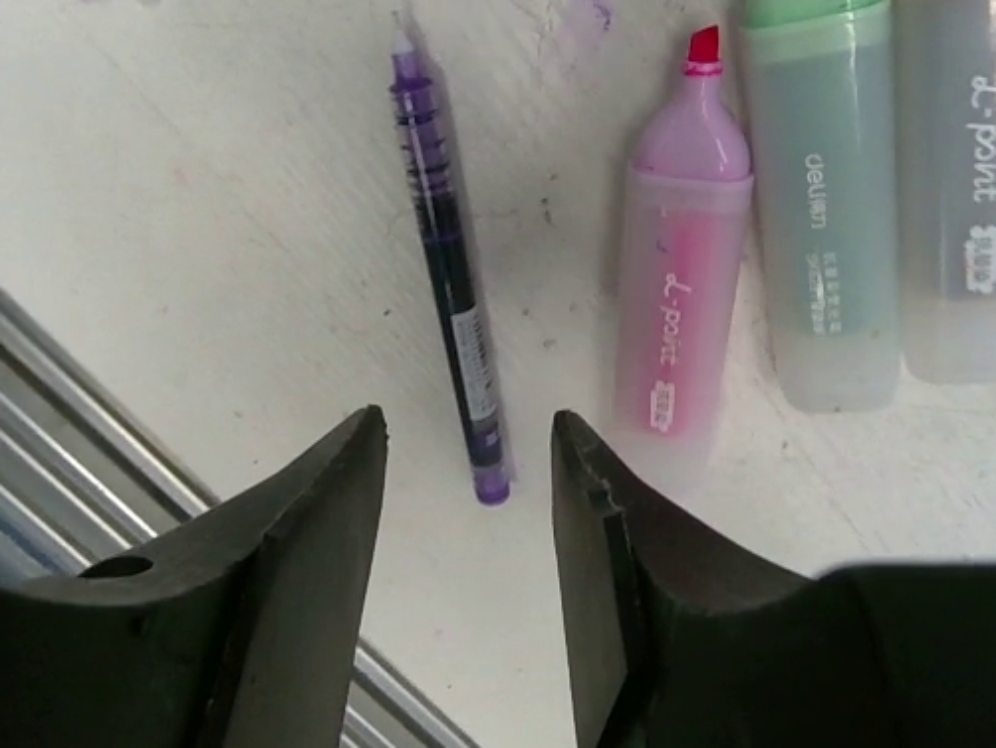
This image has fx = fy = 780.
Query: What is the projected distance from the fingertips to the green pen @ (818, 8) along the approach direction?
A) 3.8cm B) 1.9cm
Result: A) 3.8cm
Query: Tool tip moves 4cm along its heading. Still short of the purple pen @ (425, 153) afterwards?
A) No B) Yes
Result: B) Yes
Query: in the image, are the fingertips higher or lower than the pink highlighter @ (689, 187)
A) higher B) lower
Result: B) lower
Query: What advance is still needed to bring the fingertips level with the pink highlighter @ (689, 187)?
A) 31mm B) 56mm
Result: A) 31mm
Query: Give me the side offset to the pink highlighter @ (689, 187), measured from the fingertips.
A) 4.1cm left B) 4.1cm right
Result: B) 4.1cm right
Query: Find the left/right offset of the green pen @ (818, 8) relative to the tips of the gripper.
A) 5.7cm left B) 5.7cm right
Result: B) 5.7cm right
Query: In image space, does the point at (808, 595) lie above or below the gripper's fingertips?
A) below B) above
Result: A) below
